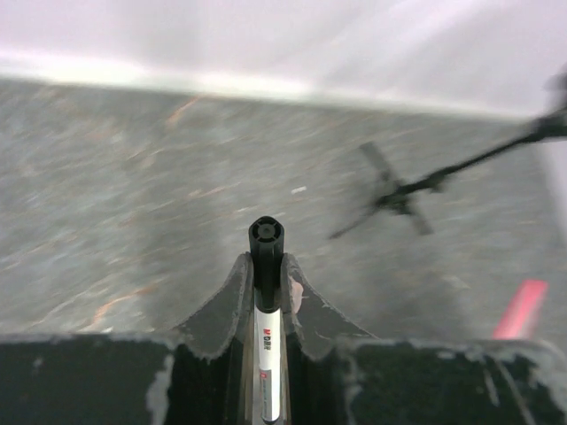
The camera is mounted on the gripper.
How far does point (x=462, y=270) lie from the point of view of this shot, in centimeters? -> ~67.3 centimeters
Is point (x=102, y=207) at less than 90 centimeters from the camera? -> Yep
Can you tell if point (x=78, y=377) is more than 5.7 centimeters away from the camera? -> Nope
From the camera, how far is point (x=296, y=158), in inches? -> ~23.5 inches
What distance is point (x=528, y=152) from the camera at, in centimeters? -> ~83.9 centimeters
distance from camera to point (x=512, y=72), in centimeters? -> ~68.9 centimeters
